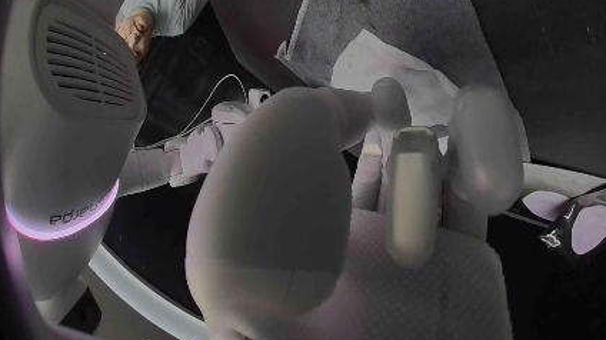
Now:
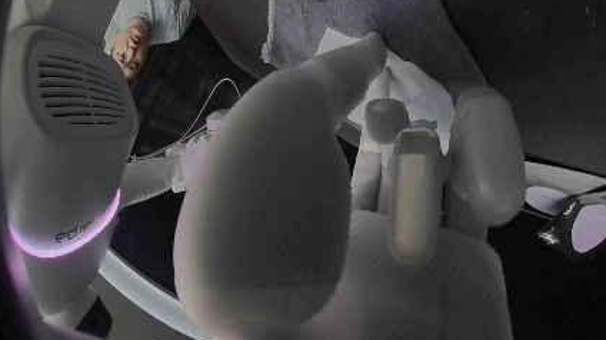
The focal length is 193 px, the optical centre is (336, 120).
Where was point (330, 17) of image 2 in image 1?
[369, 19]
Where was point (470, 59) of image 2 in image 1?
[494, 66]
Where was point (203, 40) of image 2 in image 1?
[207, 38]
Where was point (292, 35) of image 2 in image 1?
[319, 34]
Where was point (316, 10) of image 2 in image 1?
[355, 11]
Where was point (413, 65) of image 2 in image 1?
[439, 72]
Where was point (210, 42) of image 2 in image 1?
[213, 41]
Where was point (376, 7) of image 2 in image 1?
[419, 14]
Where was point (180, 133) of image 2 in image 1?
[178, 129]
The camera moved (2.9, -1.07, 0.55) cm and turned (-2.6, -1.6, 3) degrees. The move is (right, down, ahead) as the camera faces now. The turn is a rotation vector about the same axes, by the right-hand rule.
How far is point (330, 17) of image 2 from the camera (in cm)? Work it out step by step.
In image 1: (369, 19)
Lens distortion: too large to triangulate
Depth ~ 12.5 cm
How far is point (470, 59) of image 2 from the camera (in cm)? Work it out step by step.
In image 1: (494, 66)
Lens distortion: too large to triangulate
Depth ~ 8.5 cm
